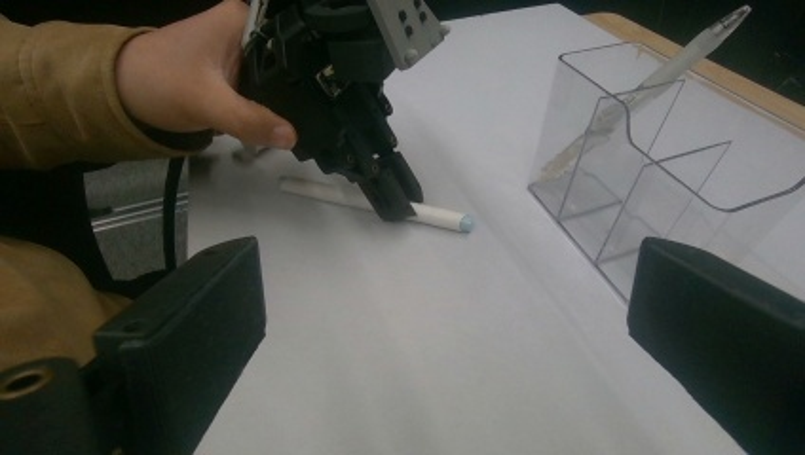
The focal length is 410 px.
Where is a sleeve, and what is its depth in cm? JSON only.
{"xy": [65, 122], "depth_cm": 24.7}
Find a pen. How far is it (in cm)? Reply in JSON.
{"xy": [709, 40], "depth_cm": 21.5}
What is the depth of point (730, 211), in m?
0.171
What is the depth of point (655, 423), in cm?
19.6
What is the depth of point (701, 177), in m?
0.228
